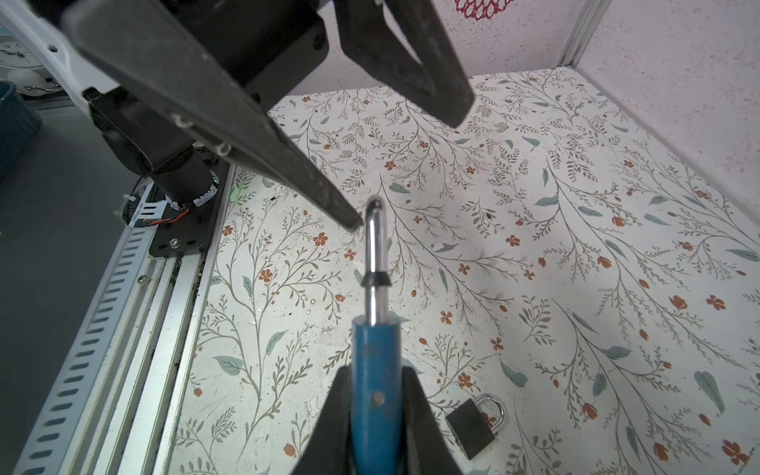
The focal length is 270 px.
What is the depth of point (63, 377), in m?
0.262
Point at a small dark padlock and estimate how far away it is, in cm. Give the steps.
Location: (473, 432)
Endpoints: (456, 439), (502, 404)
Apparent span = √((502 − 456)² + (439 − 404)²) = 58 px
Physical span ≈ 5.3 cm
Depth = focal length × physical span / apparent span = 270 × 5.3 / 58 = 24.7 cm
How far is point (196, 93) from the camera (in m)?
0.067
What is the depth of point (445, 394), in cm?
24.9
